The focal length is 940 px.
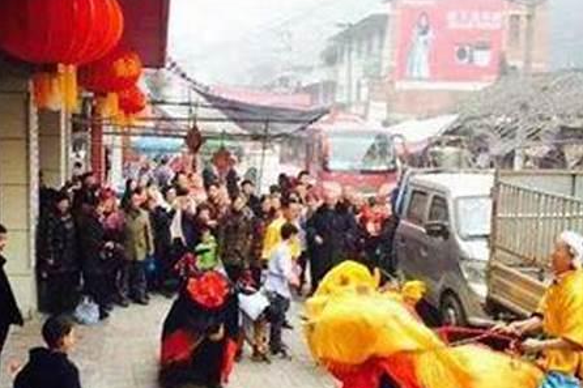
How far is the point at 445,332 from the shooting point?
711 centimetres

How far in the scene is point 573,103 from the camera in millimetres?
25556

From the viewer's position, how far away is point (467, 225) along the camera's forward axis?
38.3 feet

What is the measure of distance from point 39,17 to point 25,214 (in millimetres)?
7028

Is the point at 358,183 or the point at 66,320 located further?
the point at 358,183

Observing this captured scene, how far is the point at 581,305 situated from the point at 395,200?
881 centimetres

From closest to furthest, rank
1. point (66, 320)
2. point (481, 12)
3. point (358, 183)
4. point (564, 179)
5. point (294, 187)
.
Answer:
point (66, 320) < point (564, 179) < point (294, 187) < point (358, 183) < point (481, 12)

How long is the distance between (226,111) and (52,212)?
7220 mm

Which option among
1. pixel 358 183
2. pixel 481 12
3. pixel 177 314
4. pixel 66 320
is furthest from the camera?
pixel 481 12

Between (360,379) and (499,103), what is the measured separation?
1005 inches

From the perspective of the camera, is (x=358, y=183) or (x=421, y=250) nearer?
(x=421, y=250)

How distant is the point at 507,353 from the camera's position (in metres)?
6.40

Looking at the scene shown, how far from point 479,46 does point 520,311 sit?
45896 millimetres

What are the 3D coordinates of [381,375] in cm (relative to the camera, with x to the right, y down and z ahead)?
(60, 123, 640)

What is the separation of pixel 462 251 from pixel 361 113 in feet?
139

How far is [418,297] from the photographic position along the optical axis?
22.4 feet

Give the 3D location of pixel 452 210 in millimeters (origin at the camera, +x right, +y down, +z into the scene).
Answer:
(1974, 213, 11772)

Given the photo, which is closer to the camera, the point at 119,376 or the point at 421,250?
the point at 119,376

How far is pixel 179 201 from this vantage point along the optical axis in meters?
14.3

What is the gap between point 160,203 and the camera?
14.0 m

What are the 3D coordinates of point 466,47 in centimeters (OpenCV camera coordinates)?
(959, -807, 5341)

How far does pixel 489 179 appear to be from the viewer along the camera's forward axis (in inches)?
502

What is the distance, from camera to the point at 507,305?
9935mm
